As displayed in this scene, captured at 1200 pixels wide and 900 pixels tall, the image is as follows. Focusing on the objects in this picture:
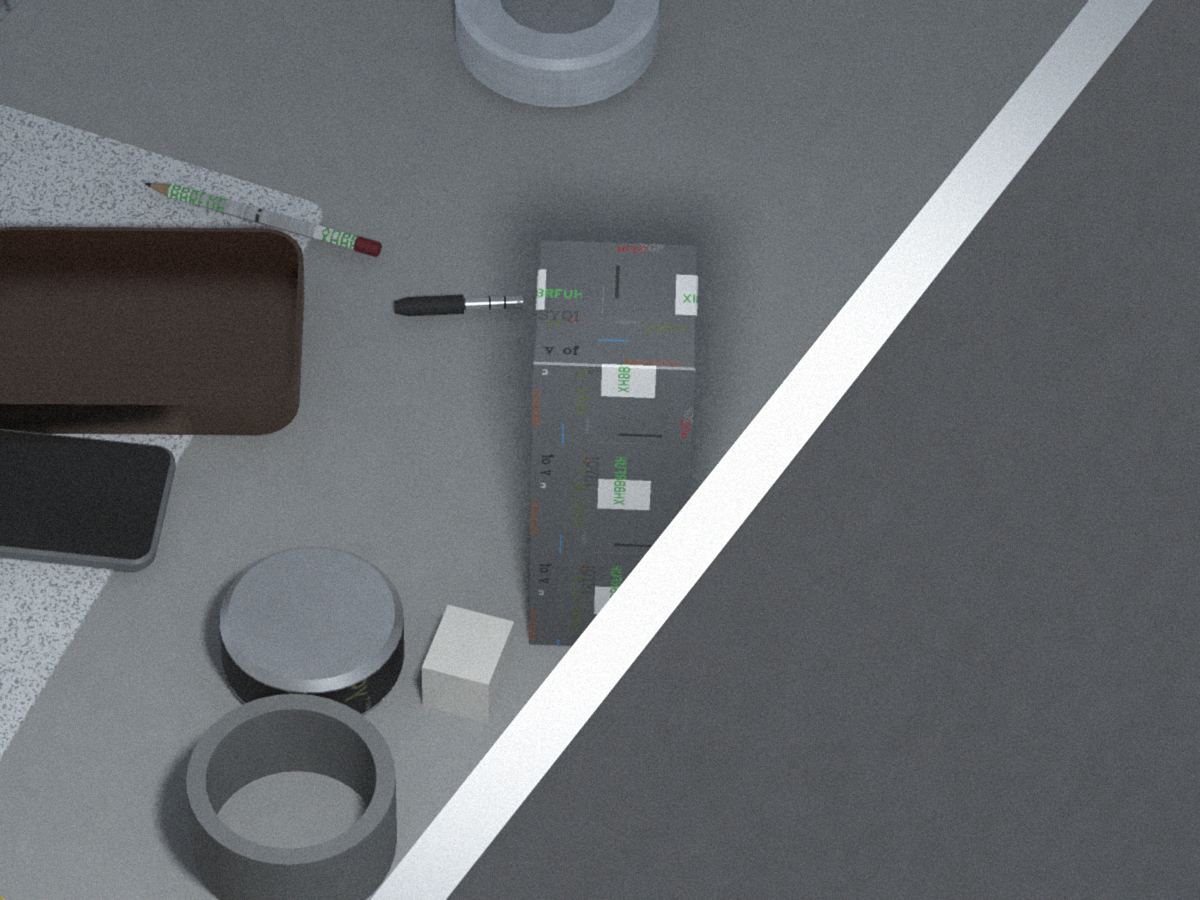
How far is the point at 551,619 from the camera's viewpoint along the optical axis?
7.053 feet

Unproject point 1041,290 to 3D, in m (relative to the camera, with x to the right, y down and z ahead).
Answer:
(0.169, -0.061, 1.775)

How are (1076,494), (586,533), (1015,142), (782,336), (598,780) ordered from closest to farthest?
(598,780), (1015,142), (1076,494), (586,533), (782,336)

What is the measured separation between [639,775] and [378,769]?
48.0cm

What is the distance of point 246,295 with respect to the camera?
2.29 meters

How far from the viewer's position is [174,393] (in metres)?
2.25

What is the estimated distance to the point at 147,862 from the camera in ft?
6.83

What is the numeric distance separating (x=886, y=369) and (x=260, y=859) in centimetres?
50.6

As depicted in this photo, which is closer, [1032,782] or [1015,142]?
[1015,142]

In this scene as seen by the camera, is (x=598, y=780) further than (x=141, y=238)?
No

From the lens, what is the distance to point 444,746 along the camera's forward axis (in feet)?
6.98

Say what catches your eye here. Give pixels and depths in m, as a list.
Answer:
- can (313,628): 2.125 m

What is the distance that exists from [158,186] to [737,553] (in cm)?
81.9

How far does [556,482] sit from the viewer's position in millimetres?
2072

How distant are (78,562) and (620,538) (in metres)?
0.27

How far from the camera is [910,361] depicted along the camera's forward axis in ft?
5.45

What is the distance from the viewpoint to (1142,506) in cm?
208.2

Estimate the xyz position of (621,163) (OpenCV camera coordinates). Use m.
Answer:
(0.011, -0.146, 2.364)
